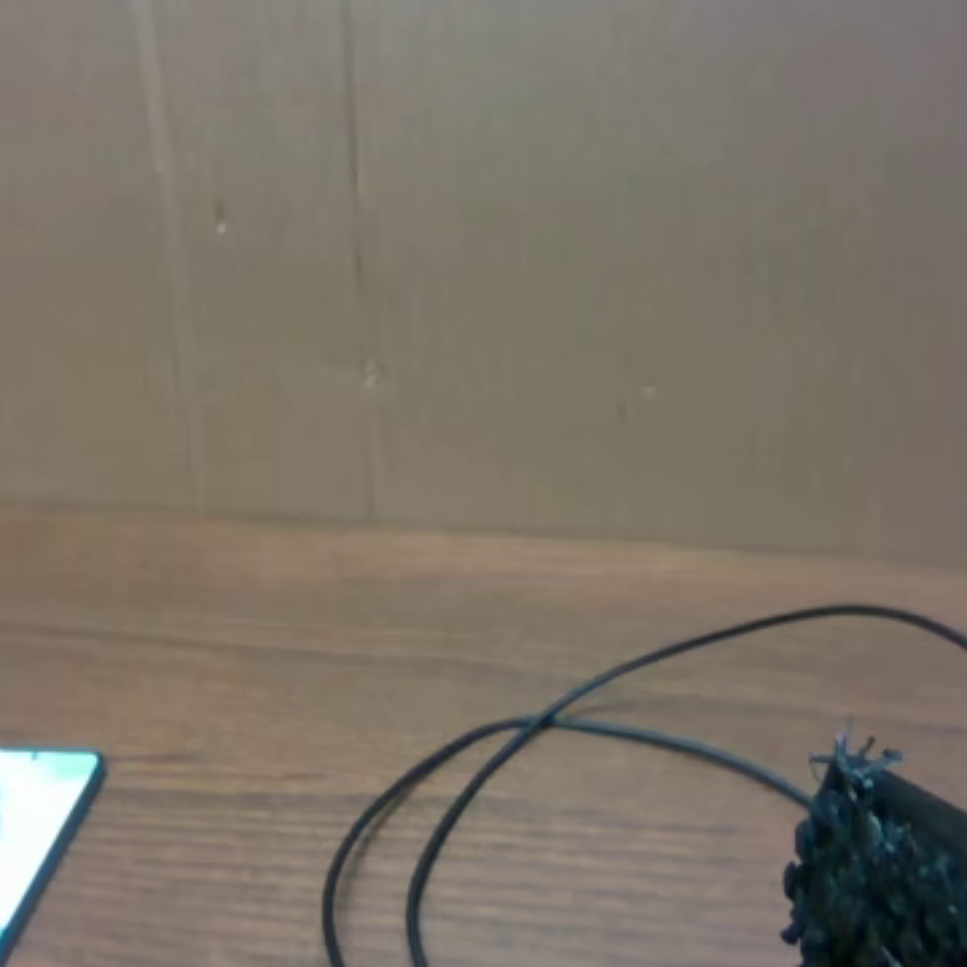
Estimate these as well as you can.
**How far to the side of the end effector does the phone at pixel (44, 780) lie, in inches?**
The horizontal offset in the image from the tool tip to the phone at pixel (44, 780) is 6.9 in left.

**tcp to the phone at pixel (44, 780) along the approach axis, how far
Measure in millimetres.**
Moving straight along its axis, the tool tip reaches the level of the phone at pixel (44, 780) after 258 mm.

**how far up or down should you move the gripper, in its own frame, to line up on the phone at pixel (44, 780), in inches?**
For the arm to point straight at the phone at pixel (44, 780), its up/down shift in the gripper's frame is 9.6 in down.

